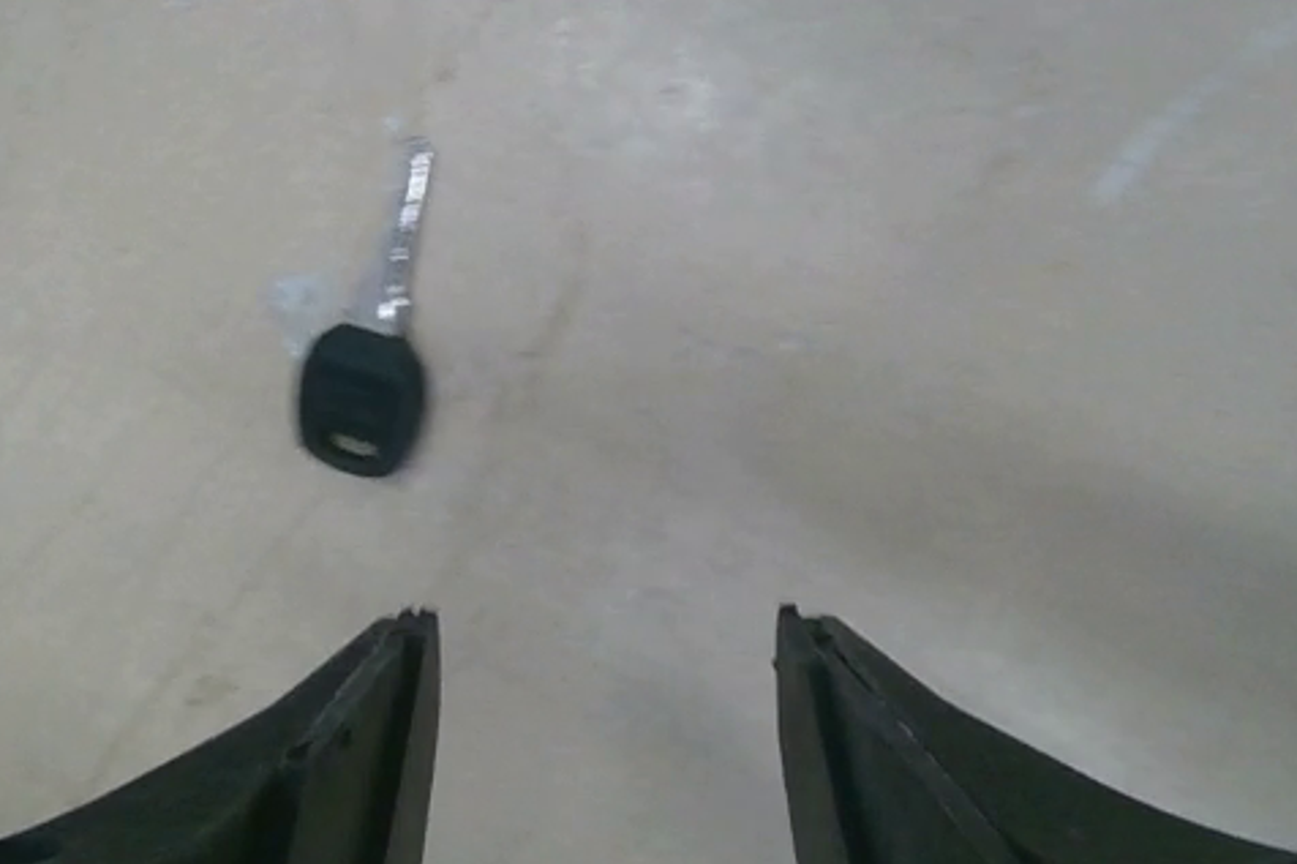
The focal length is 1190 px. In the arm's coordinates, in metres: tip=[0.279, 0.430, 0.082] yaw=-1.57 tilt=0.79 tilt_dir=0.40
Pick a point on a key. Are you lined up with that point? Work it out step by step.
Key: at (361, 369)
Spot straight below the gripper: (747, 602)
Offset right in the image ~ -0.073 m
Offset up in the image ~ 0.041 m
Image right, in the arm's axes = (cos(yaw), sin(yaw)) = (cos(-1.57), sin(-1.57)) = (0.001, -1.000)
Image up, in the arm's axes = (-sin(yaw), cos(yaw)) = (1.000, 0.001)
Move = offset right * image right + offset up * image up = -0.073 * (0.001, -1.000) + 0.041 * (1.000, 0.001) = (0.041, 0.073) m
Target = tip + move = (0.279, 0.430) + (0.041, 0.073) = (0.320, 0.503) m
Distance to move = sqrt(0.041**2 + 0.073**2) = 0.084 m
Lined up (within 0.02 m)? 0.084 >= 0.02, so no
